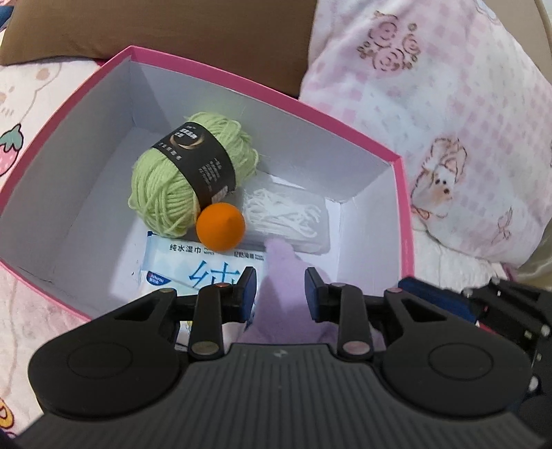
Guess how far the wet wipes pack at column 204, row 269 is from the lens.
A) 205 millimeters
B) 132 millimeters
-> A)
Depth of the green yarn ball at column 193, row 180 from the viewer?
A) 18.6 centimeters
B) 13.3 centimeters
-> A)
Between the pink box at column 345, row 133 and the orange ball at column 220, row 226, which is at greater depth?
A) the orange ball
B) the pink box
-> B)
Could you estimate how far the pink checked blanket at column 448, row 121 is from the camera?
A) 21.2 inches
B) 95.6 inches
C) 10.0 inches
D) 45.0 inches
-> C)
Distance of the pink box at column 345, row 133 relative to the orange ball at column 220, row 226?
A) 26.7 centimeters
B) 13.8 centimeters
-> B)
